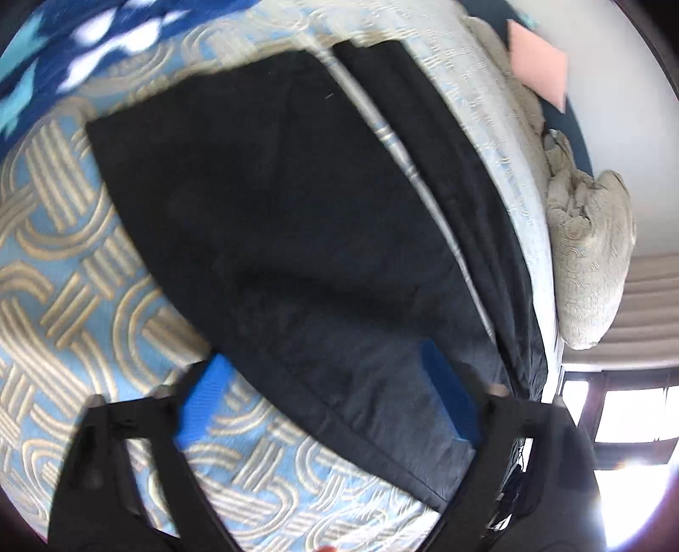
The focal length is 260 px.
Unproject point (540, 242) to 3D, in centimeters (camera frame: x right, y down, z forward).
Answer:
(51.8, -6.9, 48.5)

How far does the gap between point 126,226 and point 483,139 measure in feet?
1.419

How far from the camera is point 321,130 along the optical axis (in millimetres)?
135

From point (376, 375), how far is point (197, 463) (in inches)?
4.31

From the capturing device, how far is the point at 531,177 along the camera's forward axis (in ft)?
1.764

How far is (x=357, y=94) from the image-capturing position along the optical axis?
0.541 feet

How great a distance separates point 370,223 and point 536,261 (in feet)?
1.706

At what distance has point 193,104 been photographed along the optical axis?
0.097 m

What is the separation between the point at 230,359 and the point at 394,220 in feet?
0.400

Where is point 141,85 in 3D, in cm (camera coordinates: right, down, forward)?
(-9.7, -9.6, 8.3)

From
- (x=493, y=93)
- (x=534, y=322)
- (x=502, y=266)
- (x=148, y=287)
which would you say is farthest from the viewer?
(x=493, y=93)

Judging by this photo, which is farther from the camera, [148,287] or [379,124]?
[379,124]

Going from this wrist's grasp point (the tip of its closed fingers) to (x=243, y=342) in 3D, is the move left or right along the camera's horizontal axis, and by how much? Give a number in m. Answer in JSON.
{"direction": "left", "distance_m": 0.036}

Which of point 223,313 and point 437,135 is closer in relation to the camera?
point 223,313

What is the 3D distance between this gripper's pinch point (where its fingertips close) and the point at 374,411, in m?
0.058

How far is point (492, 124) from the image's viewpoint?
1.218 ft

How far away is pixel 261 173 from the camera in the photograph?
0.114 meters

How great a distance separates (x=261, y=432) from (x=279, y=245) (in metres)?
0.091

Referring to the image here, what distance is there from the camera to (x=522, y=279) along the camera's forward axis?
28.5 cm

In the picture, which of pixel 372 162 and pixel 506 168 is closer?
pixel 372 162

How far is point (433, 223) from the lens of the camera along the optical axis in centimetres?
18.4

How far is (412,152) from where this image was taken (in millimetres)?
182

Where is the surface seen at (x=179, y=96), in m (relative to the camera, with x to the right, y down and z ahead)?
(-0.074, -0.086, 0.093)

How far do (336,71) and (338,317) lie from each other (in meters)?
0.175

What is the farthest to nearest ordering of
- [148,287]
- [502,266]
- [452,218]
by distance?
1. [502,266]
2. [452,218]
3. [148,287]

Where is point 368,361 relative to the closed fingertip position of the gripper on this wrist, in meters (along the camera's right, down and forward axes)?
(0.023, 0.016, 0.009)

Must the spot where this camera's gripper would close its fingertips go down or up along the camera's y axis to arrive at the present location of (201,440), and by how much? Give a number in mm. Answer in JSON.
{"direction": "down", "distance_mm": 43}
